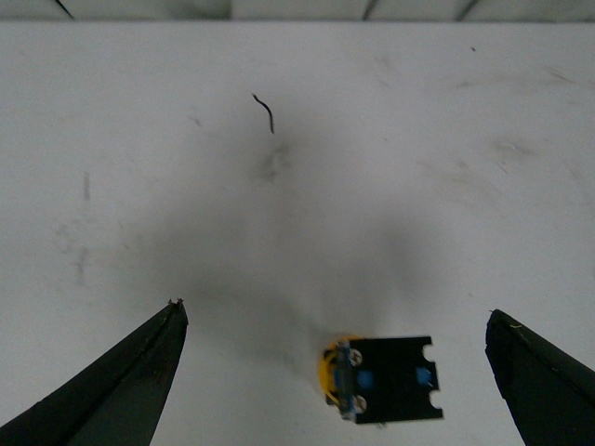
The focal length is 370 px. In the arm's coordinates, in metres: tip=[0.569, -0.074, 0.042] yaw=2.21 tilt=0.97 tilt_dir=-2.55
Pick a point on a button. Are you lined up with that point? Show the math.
Button: at (366, 379)
Going straight down, the gripper lands at: (293, 354)
Offset right in the image ≈ 0.020 m
Offset up in the image ≈ -0.016 m
Image right, in the arm's axes = (cos(yaw), sin(yaw)) = (cos(2.21), sin(2.21)) = (-0.597, 0.803)
Image up, in the arm's axes = (-sin(yaw), cos(yaw)) = (-0.803, -0.597)
Move = offset right × image right + offset up × image up = 0.020 × (-0.597, 0.803) + (-0.016) × (-0.803, -0.597) = (0.001, 0.026) m
Goal = tip + move = (0.569, -0.074) + (0.001, 0.026) = (0.570, -0.048) m
Length of the move = √(0.001² + 0.026²) = 0.026 m
Lined up (within 0.02 m)? 0.026 ≥ 0.02, so no
